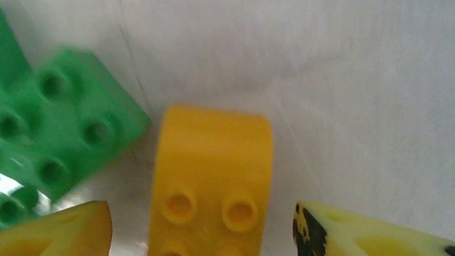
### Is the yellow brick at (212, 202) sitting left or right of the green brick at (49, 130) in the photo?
Right

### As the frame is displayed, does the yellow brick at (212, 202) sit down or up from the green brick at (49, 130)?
Down

